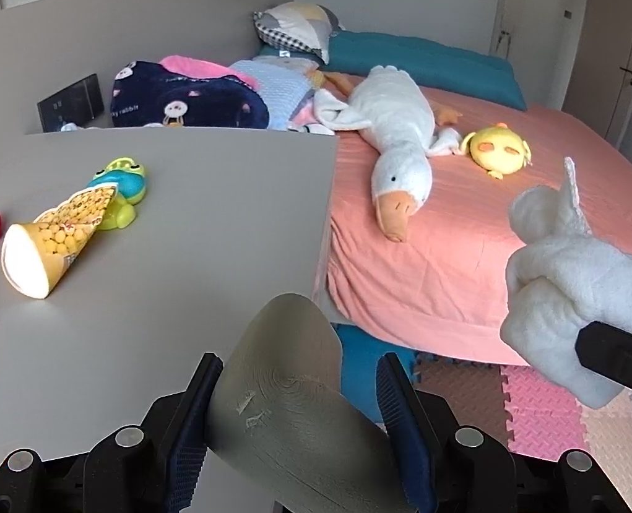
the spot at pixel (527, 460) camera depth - 0.070 metres
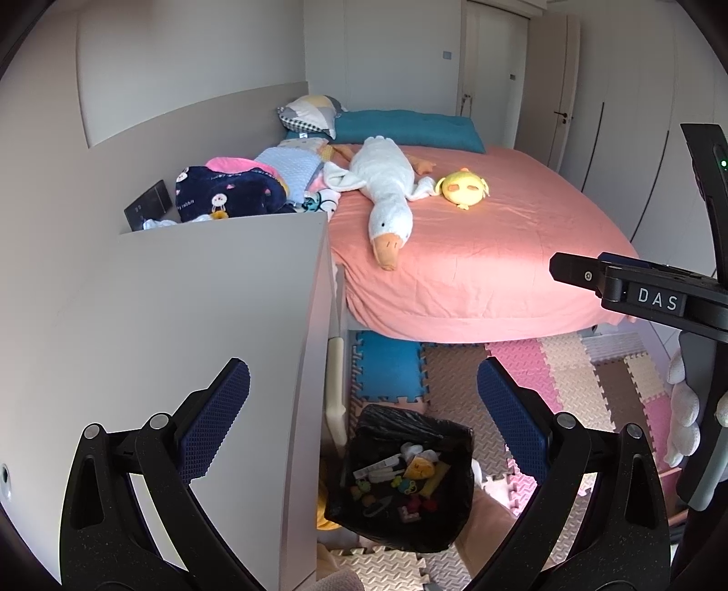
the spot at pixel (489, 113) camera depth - 3.281 metres
